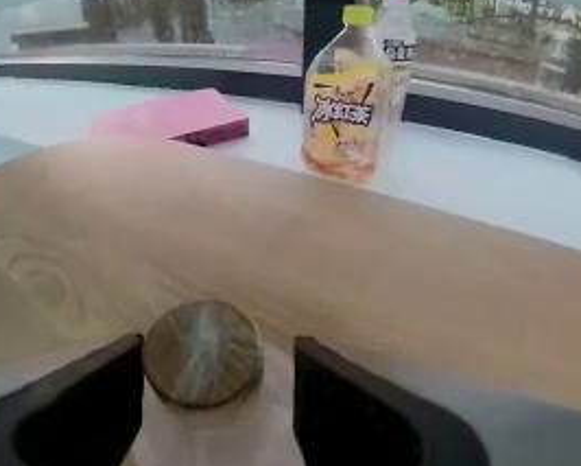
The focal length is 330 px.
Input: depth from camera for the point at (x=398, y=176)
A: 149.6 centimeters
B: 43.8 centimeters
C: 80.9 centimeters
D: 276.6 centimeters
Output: B
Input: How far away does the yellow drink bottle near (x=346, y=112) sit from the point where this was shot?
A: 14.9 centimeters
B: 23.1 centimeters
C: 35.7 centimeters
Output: C
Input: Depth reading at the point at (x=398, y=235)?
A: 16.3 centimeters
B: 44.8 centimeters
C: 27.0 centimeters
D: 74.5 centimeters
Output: C
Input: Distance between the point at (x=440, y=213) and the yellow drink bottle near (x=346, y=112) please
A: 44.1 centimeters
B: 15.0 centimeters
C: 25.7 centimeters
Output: B
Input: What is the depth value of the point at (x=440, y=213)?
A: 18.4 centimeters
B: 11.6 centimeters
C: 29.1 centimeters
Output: C
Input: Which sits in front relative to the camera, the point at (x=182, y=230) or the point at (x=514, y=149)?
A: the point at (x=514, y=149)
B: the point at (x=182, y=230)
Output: B
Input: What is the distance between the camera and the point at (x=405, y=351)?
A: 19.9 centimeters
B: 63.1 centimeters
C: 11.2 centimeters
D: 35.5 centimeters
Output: A
